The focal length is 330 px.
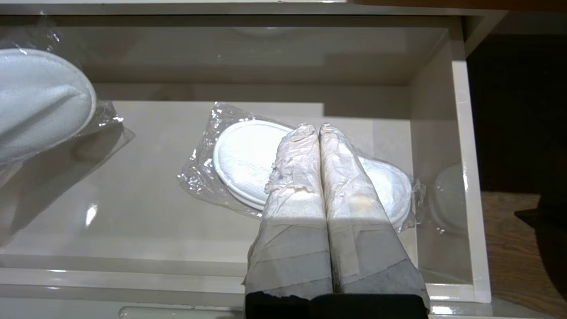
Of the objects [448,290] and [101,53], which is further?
[101,53]

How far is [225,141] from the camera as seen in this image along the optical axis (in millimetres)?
476

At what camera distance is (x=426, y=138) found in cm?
43.5

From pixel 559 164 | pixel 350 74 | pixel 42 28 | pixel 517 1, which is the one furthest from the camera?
pixel 559 164

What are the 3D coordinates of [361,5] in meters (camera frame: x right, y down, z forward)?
(0.077, -0.150, 0.320)

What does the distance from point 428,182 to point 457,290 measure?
0.157 m

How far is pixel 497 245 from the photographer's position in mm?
819

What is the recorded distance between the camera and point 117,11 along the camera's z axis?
0.345m

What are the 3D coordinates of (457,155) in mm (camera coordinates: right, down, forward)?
(186, -4, 347)

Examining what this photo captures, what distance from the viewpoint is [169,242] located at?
18.56 inches

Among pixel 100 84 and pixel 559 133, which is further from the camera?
pixel 559 133

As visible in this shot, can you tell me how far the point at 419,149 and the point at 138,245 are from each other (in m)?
0.420

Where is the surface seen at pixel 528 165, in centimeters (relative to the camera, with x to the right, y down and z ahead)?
(65.8, 1.6, 86.6)

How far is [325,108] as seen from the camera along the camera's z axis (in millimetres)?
512

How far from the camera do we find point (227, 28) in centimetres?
36.7

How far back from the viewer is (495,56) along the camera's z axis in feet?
3.116

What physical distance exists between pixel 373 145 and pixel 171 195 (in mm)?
309

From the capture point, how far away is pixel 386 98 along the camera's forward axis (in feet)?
1.671

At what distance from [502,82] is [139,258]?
39.98 inches

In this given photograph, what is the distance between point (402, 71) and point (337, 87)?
101 millimetres

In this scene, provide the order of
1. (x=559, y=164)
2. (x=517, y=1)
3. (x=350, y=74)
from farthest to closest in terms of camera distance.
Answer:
(x=559, y=164) > (x=350, y=74) > (x=517, y=1)

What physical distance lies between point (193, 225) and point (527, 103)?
957 mm

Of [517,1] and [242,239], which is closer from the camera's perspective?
[517,1]
